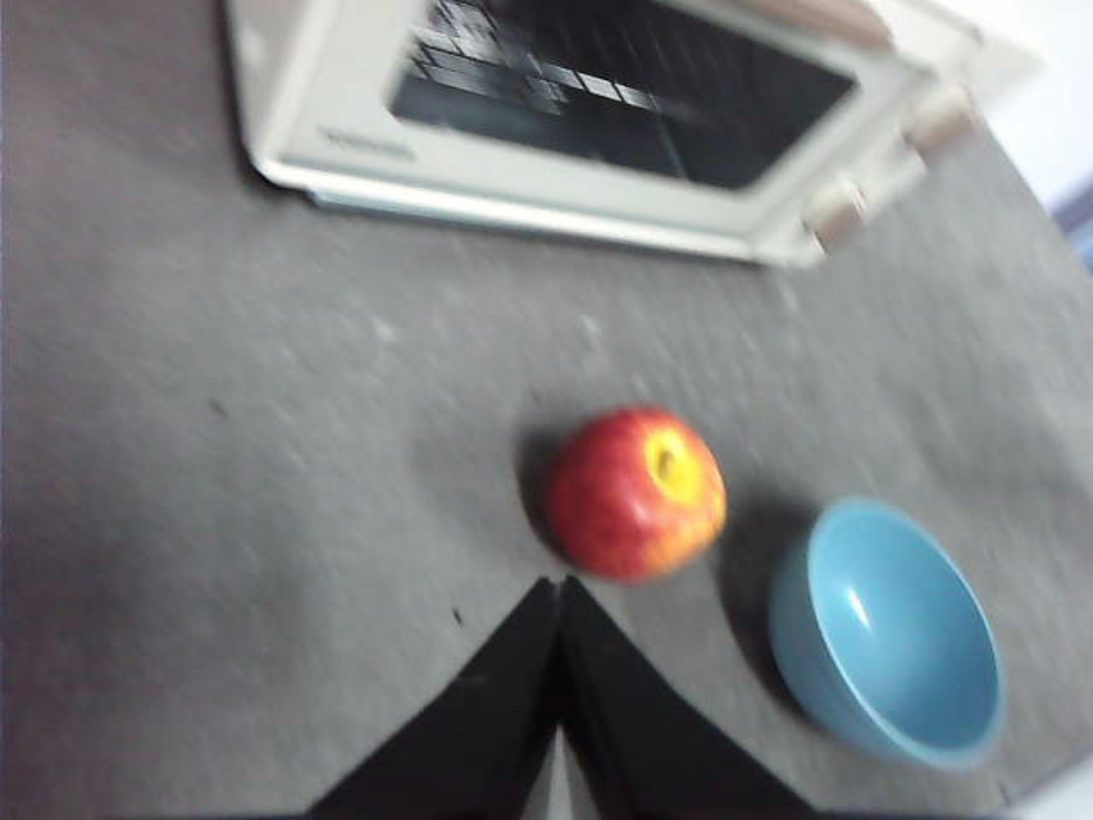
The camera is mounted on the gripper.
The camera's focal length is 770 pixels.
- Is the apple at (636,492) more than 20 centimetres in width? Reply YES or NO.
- NO
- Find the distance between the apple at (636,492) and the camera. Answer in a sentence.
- From the lens, the apple at (636,492) is about 31 centimetres away.
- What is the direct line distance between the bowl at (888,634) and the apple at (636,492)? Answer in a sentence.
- The direct distance between the bowl at (888,634) and the apple at (636,492) works out to 20 centimetres.
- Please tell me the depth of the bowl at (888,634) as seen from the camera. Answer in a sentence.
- From the lens, the bowl at (888,634) is about 42 centimetres away.
